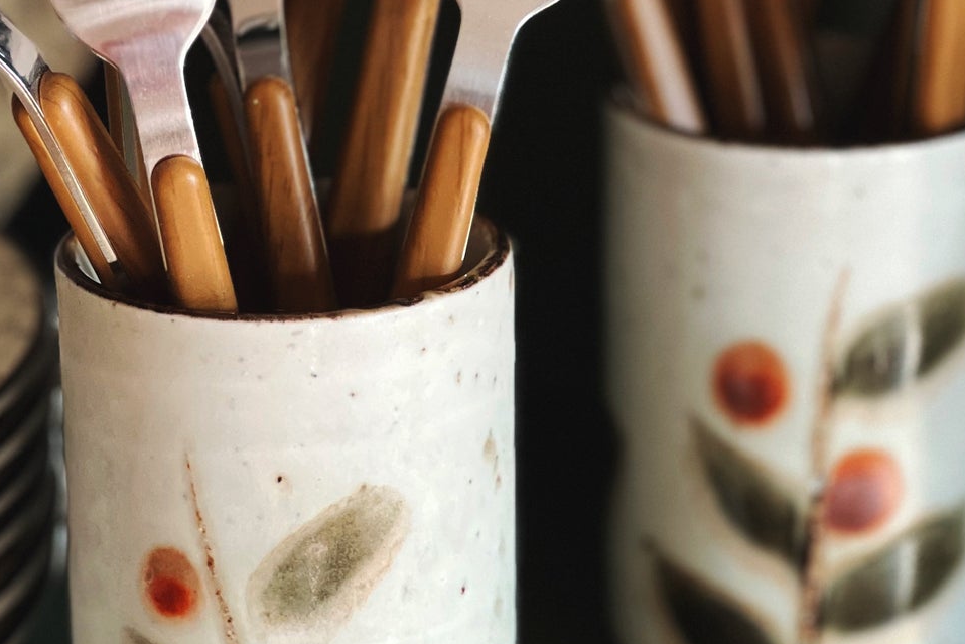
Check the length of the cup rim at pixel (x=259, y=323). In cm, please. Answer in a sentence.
The true length of the cup rim at pixel (x=259, y=323), not its pixel size, is 7.5 cm.
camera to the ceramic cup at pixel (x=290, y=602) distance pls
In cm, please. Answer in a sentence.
The camera sees the ceramic cup at pixel (x=290, y=602) at a depth of 52.0 cm.
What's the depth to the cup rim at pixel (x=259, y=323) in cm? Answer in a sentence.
The photo places the cup rim at pixel (x=259, y=323) at a depth of 51.1 cm.
